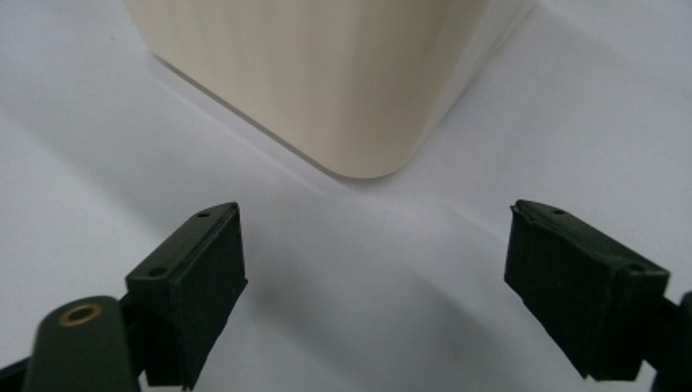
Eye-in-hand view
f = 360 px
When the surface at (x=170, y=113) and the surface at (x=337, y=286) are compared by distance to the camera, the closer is the surface at (x=337, y=286).
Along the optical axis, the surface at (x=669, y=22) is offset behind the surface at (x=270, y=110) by 12.0cm.
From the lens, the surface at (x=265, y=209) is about 12.8cm away.
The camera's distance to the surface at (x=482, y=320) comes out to 11.9cm.
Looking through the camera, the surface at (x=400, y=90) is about 8.8cm away.
